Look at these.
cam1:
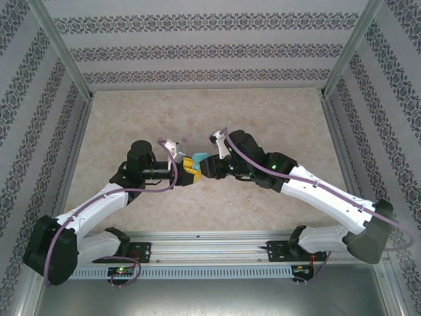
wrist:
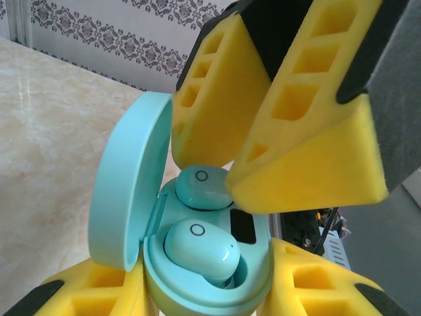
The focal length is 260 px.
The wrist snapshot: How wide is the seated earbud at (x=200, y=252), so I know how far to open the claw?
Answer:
14 mm
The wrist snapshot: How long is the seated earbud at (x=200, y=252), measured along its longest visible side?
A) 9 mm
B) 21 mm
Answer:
B
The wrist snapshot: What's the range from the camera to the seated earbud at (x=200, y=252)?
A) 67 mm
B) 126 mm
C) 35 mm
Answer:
A
